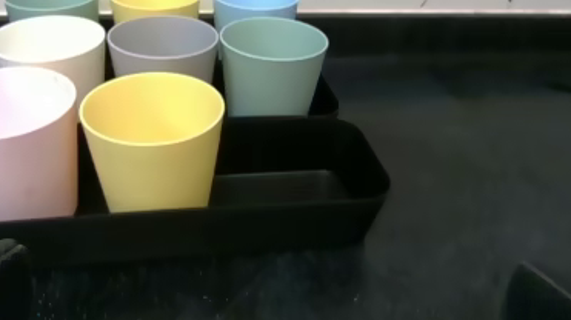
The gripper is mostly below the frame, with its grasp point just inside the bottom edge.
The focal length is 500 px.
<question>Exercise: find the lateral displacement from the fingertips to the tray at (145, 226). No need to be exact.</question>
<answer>6 centimeters left to line up with the tray at (145, 226).</answer>
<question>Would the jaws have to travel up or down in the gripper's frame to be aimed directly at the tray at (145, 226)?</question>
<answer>To aim directly at the tray at (145, 226), the end effector must shift, in its own frame, down.</answer>
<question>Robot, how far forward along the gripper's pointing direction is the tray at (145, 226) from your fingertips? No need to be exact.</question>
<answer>About 14 centimeters.</answer>
